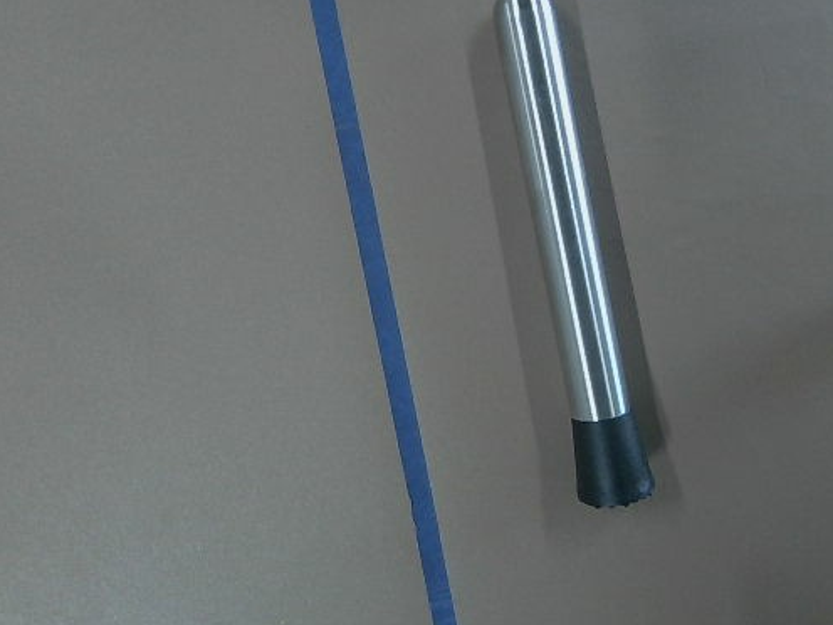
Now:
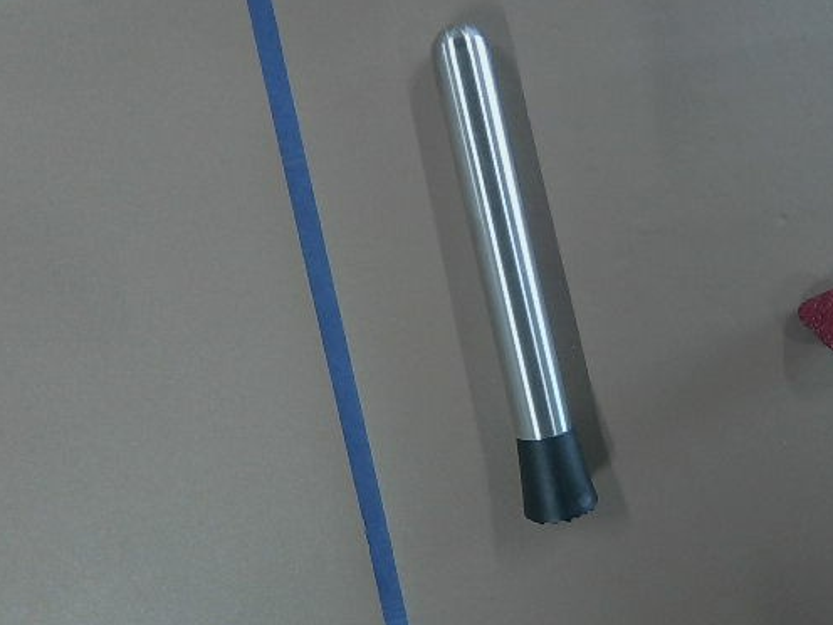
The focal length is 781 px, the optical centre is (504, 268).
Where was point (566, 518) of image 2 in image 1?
[623, 502]
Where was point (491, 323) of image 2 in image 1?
[547, 299]
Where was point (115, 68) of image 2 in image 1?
[163, 23]
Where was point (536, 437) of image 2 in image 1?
[593, 419]
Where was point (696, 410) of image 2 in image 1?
[757, 395]
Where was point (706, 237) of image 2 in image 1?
[773, 214]
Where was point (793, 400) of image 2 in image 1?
out of view
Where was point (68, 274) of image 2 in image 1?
[112, 238]
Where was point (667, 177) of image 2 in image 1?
[735, 150]
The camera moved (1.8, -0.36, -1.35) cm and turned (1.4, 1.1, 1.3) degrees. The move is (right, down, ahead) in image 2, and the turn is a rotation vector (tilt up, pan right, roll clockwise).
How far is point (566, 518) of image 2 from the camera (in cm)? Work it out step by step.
In image 1: (623, 502)
Lens distortion: small
Corrected for the turn = (623, 502) rotated by (-1.4, -1.1, -1.3) degrees = (614, 520)
Shift in x = 614 - 566 = 48 px
Pixels from centre = 614 - 504 = 110 px
Depth = (focal length * move right - pixels from centre * move ahead) / shift = (781 * 1.8 - 110 * (-1.35)) / 48 = (1405.8 - (-148.5)) / 48 = 1554.3 / 48 = 32.4 cm
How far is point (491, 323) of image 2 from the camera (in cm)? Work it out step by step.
In image 1: (547, 299)
Lens distortion: small
Corrected for the turn = (547, 299) rotated by (-1.4, -1.1, -1.3) degrees = (533, 317)
Shift in x = 533 - 491 = 42 px
Pixels from centre = 533 - 504 = 29 px
Depth = (focal length * move right - pixels from centre * move ahead) / shift = (781 * 1.8 - 29 * (-1.35)) / 42 = (1405.8 - (-39.15)) / 42 = 1444.95 / 42 = 34.4 cm
